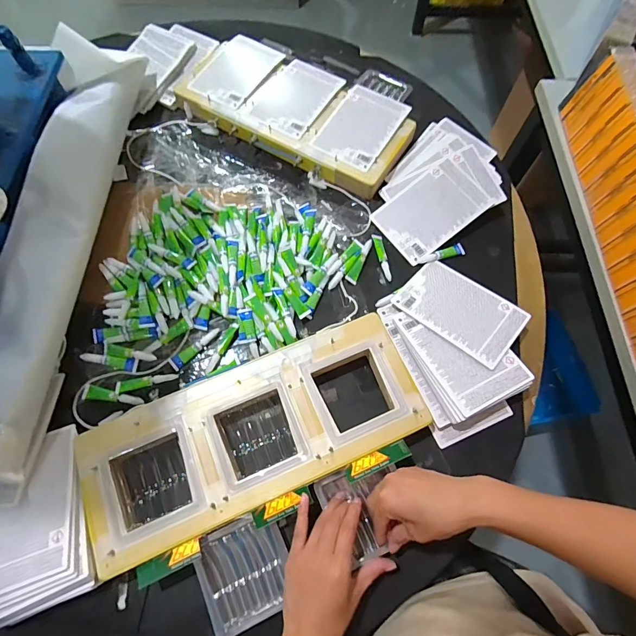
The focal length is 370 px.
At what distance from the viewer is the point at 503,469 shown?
0.490m

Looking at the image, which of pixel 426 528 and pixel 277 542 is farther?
pixel 277 542

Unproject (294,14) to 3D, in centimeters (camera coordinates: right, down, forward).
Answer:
(-13.3, -170.5, 209.3)

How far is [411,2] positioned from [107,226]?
92.31 inches

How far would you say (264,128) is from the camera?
0.650m

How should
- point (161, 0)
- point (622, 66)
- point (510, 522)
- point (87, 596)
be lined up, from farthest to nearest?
point (161, 0)
point (622, 66)
point (87, 596)
point (510, 522)

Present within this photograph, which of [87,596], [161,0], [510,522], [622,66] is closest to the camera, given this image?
[510,522]

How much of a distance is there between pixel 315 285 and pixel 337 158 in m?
0.229

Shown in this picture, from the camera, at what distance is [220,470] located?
1.481 ft

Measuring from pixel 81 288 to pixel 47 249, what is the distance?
7.3 cm

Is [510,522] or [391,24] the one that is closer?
[510,522]

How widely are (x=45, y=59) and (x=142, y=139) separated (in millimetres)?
167

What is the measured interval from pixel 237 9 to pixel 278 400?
2383 millimetres

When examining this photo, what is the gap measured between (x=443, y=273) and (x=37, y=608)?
0.663m

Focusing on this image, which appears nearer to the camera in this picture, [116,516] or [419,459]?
[116,516]

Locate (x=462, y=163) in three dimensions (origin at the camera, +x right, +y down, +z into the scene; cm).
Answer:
(24.2, -25.9, 62.2)

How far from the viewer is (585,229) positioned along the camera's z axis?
643 mm

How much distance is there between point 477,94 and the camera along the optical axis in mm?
1923

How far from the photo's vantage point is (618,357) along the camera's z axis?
1.865 ft

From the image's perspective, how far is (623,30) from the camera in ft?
2.086

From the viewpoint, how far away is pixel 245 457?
1.527 feet

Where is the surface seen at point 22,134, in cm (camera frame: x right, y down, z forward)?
(-40.4, -25.0, 50.9)

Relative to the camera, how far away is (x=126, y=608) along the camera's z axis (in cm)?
43.0
